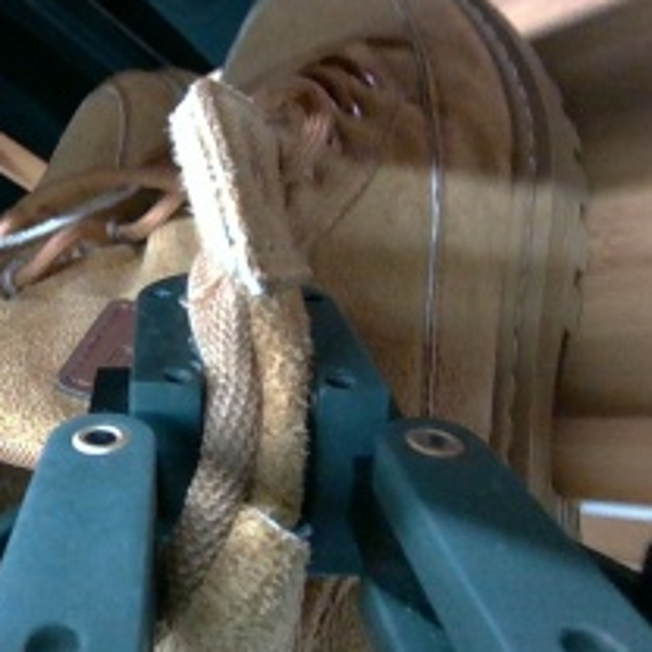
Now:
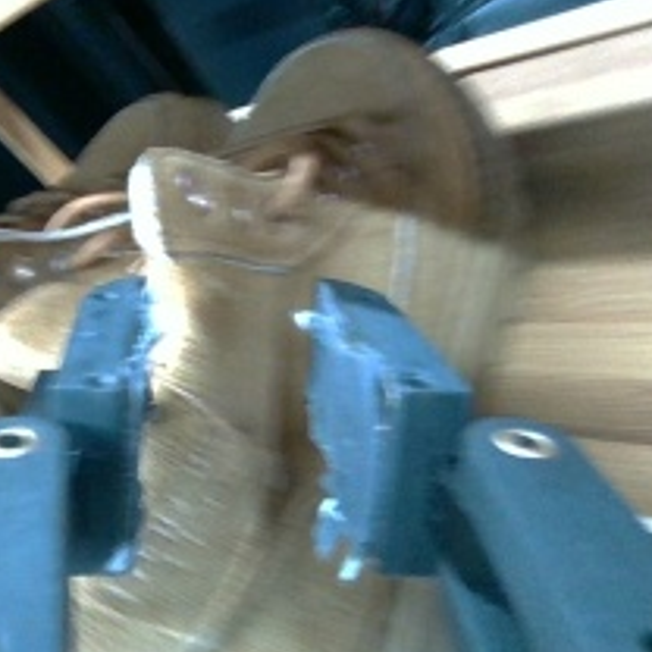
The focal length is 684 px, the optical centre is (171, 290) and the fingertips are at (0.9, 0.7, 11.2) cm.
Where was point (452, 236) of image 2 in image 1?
[496, 178]
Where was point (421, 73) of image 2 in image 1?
out of view
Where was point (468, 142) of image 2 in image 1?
[495, 55]
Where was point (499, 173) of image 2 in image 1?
[531, 93]
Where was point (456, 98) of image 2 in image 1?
[469, 4]
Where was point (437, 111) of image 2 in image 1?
[449, 23]
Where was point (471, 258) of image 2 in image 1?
[522, 202]
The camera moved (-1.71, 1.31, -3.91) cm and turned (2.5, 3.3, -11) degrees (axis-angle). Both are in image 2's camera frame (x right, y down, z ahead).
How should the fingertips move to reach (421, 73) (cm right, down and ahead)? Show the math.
Same point in image 1: out of view, so can't triangulate
Estimated depth ~ 23.5 cm
Right of the camera = (x - centre x) * depth / focal length = (421 - 171) * 23.5 / 684 = 8.6 cm
Down from the camera = (y - centre y) * depth / focal length = (73 - 290) * 23.5 / 684 = -7.5 cm
Offset = (right, down, depth) - fingertips = (8.6, -7.5, 23.5) - (0.9, 0.7, 11.2) = (7.7, -8.2, 12.3) cm
Between the fingers? no
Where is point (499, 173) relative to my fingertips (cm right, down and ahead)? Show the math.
Same point in image 1: (531, 93)
Lens distortion: small
Corrected for the turn = (531, 93) rotated by (-2.5, -3.3, 11) degrees = (506, 195)
Disparity in y = 195 - 173 = 22 px
Pixels from centre = 195 - 290 = -95 px
Depth = (focal length * move down - pixels from centre * move ahead) / disparity = (684 * 1.31 - (-95) * (-3.91)) / 22 = (896.04 - 371.45) / 22 = 524.59 / 22 = 23.8 cm
Right of the camera = (x - centre x) * depth / focal length = (499 - 171) * 23.8 / 684 = 11.4 cm
Down from the camera = (y - centre y) * depth / focal length = (173 - 290) * 23.8 / 684 = -4.1 cm
Offset = (right, down, depth) - fingertips = (11.4, -4.1, 23.8) - (0.9, 0.7, 11.2) = (10.5, -4.8, 12.6) cm
Between the fingers? no
